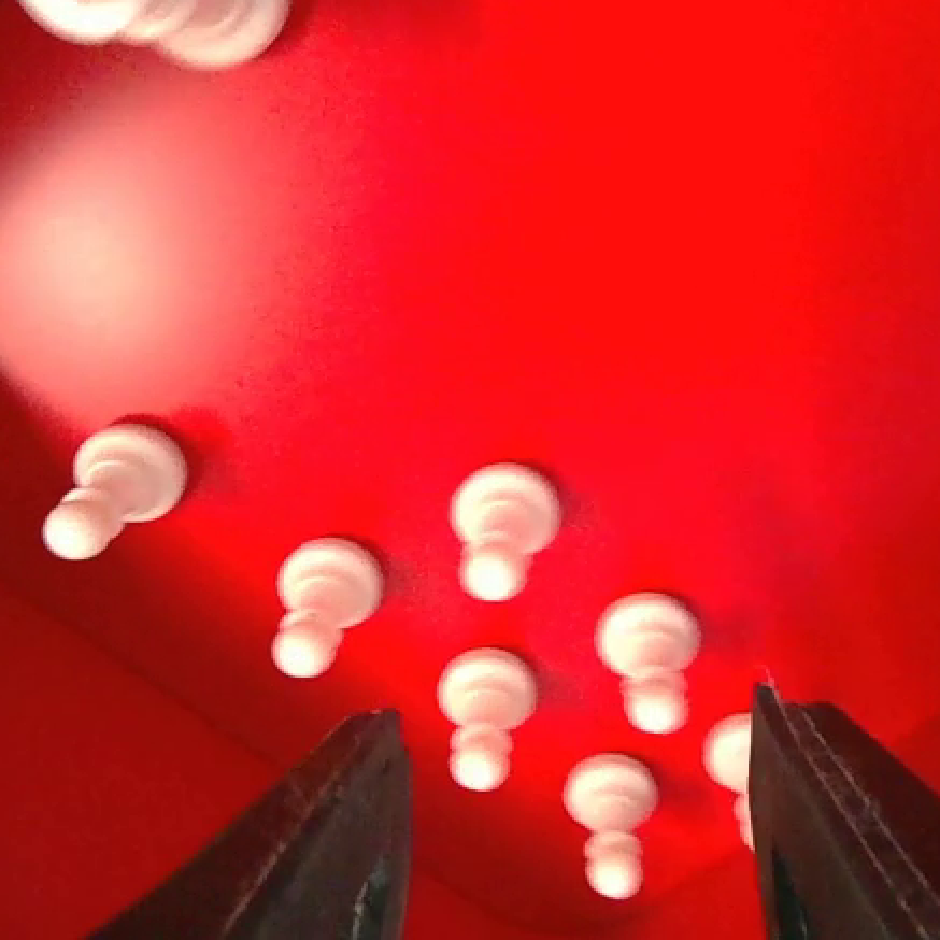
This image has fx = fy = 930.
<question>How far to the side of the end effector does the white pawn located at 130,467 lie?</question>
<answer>7.0 cm to the left.</answer>
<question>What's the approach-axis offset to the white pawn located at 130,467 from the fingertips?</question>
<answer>4.8 cm.</answer>
